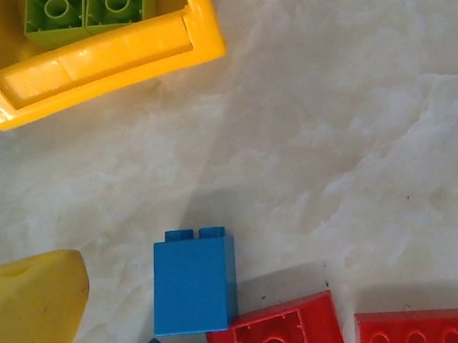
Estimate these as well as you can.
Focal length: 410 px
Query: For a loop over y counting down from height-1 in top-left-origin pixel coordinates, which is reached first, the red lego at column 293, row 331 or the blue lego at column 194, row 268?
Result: the red lego
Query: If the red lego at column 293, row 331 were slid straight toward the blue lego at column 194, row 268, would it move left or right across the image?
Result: left
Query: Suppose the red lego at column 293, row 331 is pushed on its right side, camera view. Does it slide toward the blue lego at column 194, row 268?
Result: yes
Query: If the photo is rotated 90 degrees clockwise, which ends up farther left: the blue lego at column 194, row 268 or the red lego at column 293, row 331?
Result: the red lego
